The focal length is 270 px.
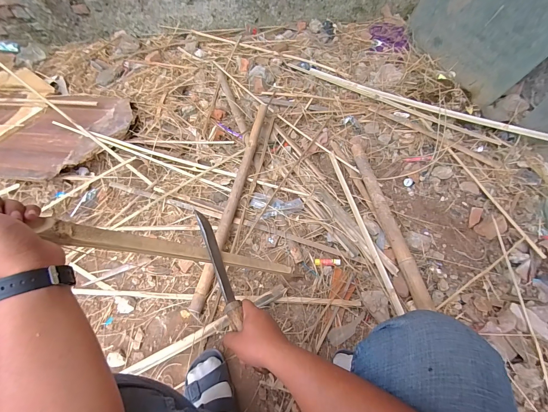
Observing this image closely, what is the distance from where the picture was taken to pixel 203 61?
1.215 meters

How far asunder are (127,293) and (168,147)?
533 millimetres

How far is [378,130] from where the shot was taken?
101.9 cm

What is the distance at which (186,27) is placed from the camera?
4.427 ft

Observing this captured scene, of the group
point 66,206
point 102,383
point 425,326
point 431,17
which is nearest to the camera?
point 102,383

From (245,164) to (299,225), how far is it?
0.905 feet

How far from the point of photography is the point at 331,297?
73.3 centimetres

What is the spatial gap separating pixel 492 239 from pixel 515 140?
14.34 inches

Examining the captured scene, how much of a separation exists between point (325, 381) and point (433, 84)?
120.3 cm

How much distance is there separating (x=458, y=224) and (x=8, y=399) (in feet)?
3.378

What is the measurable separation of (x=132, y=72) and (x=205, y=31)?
0.441m

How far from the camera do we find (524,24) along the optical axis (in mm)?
869

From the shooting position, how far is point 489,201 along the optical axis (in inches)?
32.97

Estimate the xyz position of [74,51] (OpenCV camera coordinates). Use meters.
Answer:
(-0.992, -0.769, 1.325)

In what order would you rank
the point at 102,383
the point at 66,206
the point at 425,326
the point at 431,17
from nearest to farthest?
the point at 102,383 → the point at 425,326 → the point at 66,206 → the point at 431,17

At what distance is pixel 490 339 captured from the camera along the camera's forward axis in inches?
25.08

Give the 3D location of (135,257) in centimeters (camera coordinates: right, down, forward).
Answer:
(-43.6, 16.1, 83.8)

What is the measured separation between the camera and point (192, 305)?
2.385ft

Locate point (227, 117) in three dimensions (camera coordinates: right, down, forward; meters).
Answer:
(-0.192, -0.369, 1.107)

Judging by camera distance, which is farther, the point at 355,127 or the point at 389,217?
the point at 355,127

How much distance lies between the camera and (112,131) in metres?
1.000

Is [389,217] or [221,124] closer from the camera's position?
[389,217]

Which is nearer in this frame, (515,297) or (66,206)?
(515,297)
